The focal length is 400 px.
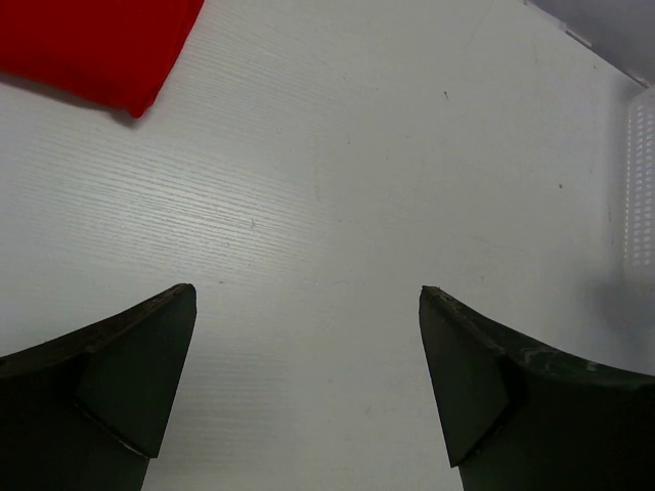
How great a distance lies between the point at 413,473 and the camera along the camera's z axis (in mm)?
369

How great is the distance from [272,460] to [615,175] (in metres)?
0.588

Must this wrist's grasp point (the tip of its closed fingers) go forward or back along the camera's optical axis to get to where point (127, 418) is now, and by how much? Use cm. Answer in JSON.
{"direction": "back", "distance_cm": 5.0}

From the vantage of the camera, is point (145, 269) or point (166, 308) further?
point (145, 269)

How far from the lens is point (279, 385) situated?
0.319 metres

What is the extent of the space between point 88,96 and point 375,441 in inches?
13.78

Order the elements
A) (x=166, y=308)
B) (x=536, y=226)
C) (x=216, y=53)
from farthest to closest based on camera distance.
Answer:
(x=536, y=226), (x=216, y=53), (x=166, y=308)

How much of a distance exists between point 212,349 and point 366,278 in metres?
0.146

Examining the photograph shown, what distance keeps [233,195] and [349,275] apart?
0.121 m

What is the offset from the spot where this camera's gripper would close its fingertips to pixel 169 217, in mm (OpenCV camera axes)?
(-104, -40, 142)

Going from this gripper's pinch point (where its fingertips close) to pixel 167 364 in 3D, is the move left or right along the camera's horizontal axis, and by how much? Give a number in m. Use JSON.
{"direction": "left", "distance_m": 0.042}

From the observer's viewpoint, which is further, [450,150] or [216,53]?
[450,150]

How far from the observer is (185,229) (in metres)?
0.296

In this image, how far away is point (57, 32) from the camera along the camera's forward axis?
241 millimetres

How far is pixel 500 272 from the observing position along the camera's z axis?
0.442 meters

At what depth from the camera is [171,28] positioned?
272 millimetres

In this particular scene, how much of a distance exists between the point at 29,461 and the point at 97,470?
0.021m

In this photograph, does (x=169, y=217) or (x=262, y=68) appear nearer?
(x=169, y=217)

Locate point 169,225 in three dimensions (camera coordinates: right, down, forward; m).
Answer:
(-0.109, -0.017, 0.291)

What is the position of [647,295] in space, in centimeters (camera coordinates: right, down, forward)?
(47.3, 6.6, 57.4)

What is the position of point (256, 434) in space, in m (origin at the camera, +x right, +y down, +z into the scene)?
(-0.049, 0.142, 0.307)

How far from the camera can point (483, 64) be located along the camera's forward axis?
45.7 centimetres

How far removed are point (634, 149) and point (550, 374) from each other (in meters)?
0.665

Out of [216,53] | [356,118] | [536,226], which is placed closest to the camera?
[216,53]

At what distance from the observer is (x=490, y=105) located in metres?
0.456

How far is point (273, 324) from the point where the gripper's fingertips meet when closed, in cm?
17.9

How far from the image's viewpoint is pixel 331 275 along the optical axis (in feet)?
1.138
